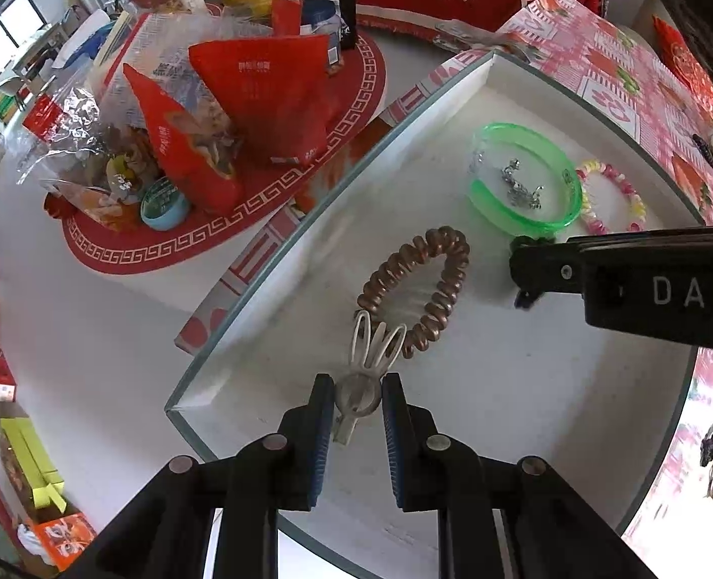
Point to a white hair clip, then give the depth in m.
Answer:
[363,377], 0.124 m

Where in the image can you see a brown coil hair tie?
(418,289)

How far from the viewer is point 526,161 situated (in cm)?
16.0

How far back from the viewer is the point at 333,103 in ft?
1.372

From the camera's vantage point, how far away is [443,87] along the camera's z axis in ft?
0.472

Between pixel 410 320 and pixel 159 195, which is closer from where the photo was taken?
pixel 410 320

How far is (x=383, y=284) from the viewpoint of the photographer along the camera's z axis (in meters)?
0.131

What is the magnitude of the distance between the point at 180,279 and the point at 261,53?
0.310 metres

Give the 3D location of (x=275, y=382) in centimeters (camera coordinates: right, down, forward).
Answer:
(-3.7, 4.2, 13.4)

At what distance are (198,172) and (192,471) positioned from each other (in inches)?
12.97

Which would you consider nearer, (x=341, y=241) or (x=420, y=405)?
(x=420, y=405)

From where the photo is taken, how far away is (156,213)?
37.2 centimetres

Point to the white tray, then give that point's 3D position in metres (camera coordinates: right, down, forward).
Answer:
(507,412), at (0.070, 0.056, 0.124)

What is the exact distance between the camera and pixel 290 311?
0.469 feet

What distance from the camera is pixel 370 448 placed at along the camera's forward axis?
12.3cm

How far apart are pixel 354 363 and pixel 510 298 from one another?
0.266 ft

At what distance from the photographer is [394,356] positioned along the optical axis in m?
0.123

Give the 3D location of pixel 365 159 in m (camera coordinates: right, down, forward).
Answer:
(0.004, -0.058, 0.129)

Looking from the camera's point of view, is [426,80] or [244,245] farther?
[244,245]

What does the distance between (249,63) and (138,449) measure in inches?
21.42
